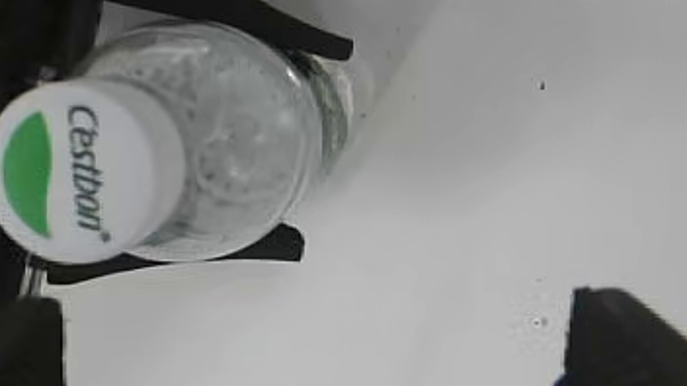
The end-effector-frame vertical offset from the gripper line to the smooth white cap @ <75, 174> comes out to 7 mm up.
In the photo, the smooth white cap @ <75, 174> is found to the left of the gripper.
